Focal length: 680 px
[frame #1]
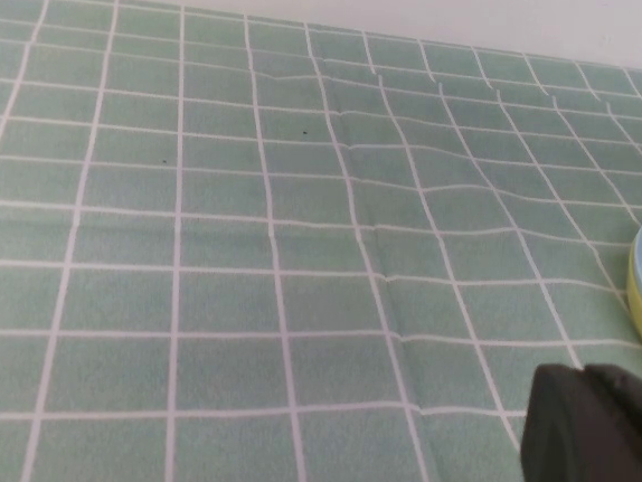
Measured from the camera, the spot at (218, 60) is 0.475 meters away.
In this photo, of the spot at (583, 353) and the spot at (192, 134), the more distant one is the spot at (192, 134).
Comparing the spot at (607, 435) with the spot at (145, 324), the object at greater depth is the spot at (145, 324).
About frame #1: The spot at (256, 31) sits 0.517 meters from the camera.
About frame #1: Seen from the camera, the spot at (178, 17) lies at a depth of 0.511 meters.
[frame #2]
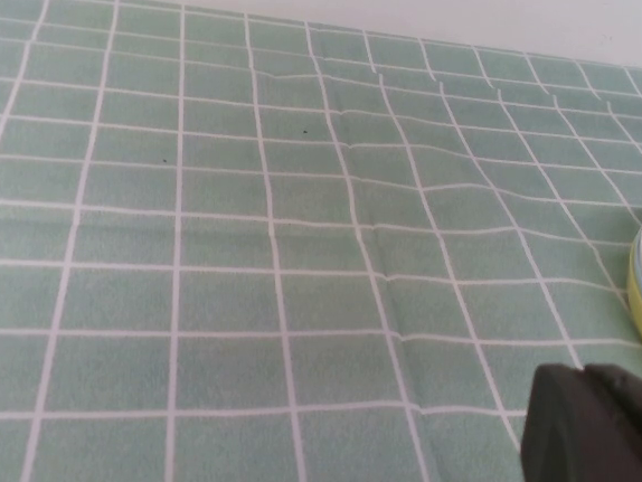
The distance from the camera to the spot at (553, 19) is 0.570 meters.
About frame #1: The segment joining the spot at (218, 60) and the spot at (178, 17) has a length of 0.065 meters.
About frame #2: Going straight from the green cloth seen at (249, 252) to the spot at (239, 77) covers 0.172 meters.
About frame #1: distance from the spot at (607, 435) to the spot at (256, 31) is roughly 0.474 meters
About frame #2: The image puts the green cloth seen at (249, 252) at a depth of 0.336 meters.
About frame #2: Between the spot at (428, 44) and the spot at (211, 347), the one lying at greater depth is the spot at (428, 44).
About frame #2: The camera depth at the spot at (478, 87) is 0.523 meters.
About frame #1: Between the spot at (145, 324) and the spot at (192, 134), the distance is 0.149 meters.
